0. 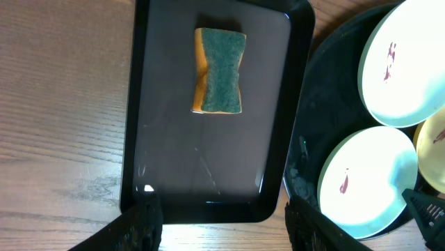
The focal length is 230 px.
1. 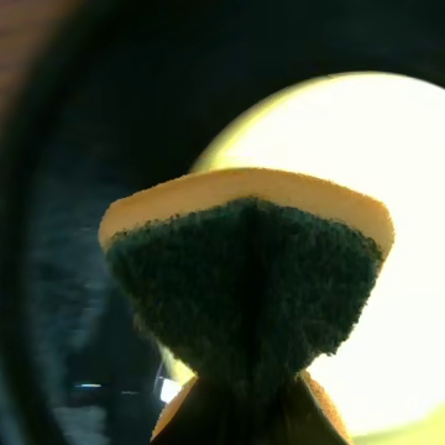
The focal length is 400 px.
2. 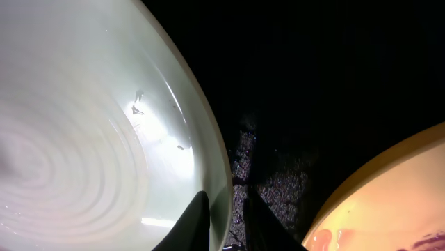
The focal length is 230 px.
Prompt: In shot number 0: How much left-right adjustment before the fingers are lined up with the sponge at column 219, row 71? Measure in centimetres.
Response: left 0.5 centimeters

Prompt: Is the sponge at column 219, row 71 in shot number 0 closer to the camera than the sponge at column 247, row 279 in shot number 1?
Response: no

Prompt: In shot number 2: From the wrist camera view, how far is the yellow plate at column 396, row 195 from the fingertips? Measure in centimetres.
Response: 7.3 centimeters

